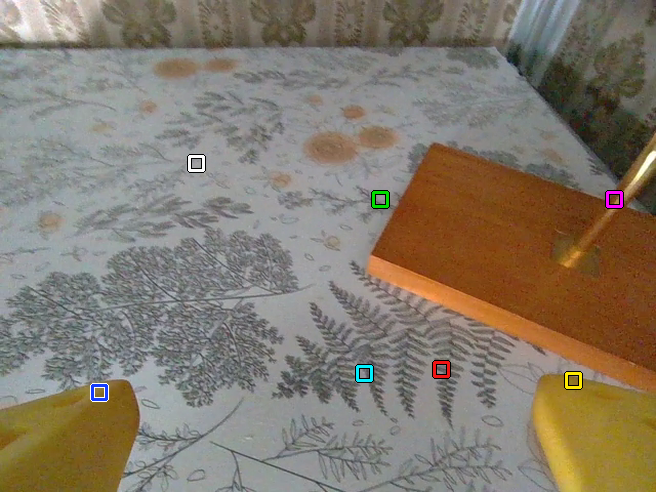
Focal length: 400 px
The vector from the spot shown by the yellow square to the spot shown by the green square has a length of 205 millimetres.
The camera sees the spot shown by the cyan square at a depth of 198 millimetres.
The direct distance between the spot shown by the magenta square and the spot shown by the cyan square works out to 153 millimetres.
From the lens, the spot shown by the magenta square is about 200 millimetres away.
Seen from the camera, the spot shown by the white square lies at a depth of 289 millimetres.
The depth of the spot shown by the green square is 278 millimetres.
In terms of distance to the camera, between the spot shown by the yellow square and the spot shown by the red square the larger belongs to the spot shown by the red square.
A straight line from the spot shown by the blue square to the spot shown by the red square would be 162 millimetres long.
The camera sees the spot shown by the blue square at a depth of 82 millimetres.
